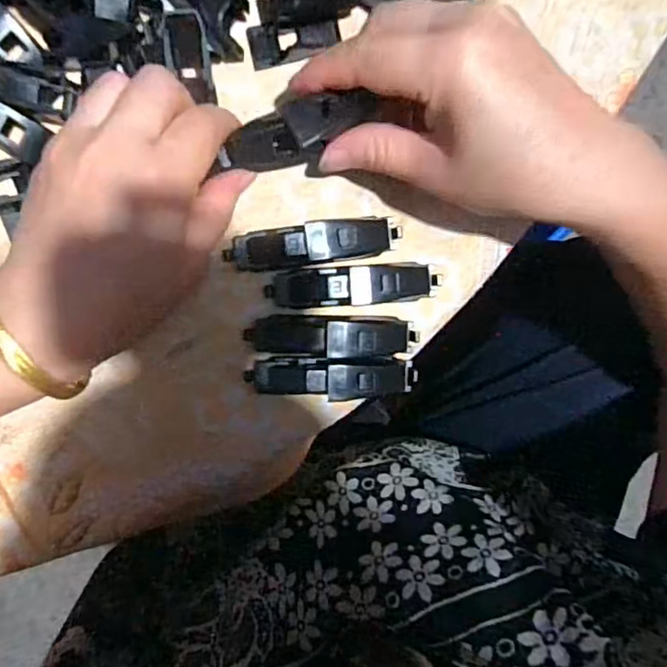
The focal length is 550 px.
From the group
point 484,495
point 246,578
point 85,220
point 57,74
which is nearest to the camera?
point 85,220

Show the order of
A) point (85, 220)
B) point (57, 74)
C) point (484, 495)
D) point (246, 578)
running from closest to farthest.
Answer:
point (85, 220) < point (57, 74) < point (246, 578) < point (484, 495)

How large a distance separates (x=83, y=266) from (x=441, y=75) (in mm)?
144

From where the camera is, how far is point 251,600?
0.836ft

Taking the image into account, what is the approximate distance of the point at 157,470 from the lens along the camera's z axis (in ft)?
0.89

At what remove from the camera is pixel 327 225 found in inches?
9.92

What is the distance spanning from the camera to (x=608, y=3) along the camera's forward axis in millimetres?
275

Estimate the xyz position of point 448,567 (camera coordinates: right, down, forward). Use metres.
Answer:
(0.061, 0.125, 0.290)

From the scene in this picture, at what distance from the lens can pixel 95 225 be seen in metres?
0.19

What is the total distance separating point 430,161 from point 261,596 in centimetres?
21.2

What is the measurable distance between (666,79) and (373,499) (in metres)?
1.03

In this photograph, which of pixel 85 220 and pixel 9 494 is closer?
pixel 85 220

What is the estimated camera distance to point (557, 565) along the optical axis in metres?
0.31

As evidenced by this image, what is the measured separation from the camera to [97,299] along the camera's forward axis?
20.1cm

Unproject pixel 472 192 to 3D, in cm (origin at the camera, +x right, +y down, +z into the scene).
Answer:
(5.4, -5.5, 21.8)

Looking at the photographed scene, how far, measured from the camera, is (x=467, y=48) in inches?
7.59

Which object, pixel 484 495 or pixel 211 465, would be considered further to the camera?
pixel 484 495

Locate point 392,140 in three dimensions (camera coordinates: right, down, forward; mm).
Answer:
(24, -80, 232)

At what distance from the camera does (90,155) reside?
0.19 meters

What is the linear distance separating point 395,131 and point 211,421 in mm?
161

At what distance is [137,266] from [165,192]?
0.03 metres

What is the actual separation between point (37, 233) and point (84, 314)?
34mm

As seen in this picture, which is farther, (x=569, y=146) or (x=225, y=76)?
(x=225, y=76)
